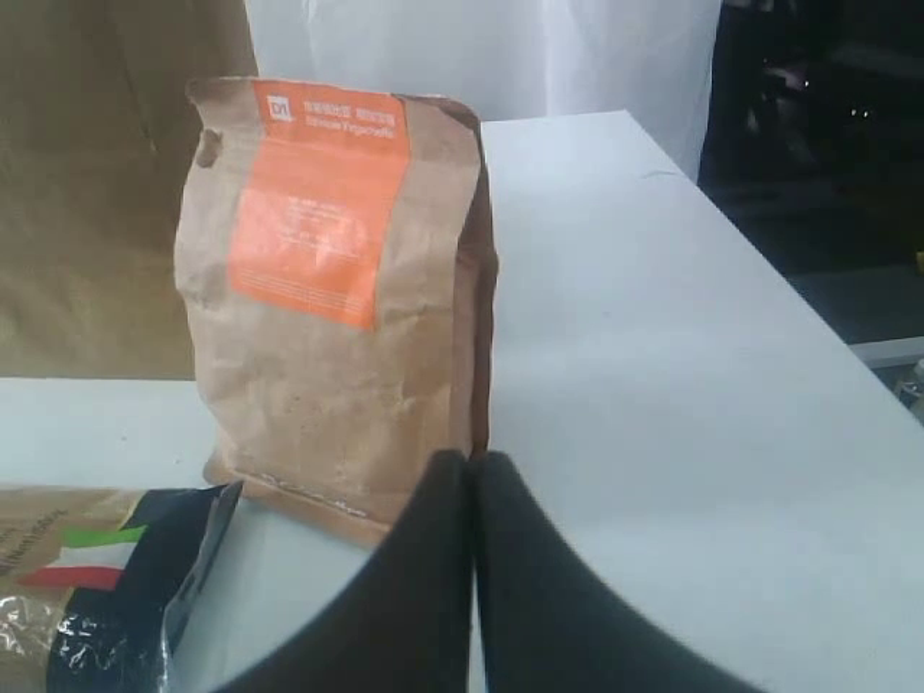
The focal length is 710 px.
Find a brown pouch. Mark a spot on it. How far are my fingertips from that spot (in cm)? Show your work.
Where the fingertips would meet: at (469, 516), depth ≈ 12.0 cm
Brown pouch: at (338, 260), depth ≈ 26.6 cm
Forward = object depth - fingertip depth = 26.6 - 12.0 = 14.6 cm
Right of the fingertips ≈ -4.7 cm
Down from the fingertips ≈ -5.5 cm
Total distance = sqrt(forward^2 + right^2 + down^2) = sqrt(14.6^2 + (-4.7)^2 + (-5.5)^2) = 16.3 cm
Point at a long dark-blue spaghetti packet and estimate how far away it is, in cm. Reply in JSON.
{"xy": [104, 566], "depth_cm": 29.5}
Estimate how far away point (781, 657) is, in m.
0.267
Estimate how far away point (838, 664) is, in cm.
26.4
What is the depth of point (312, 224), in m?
0.271
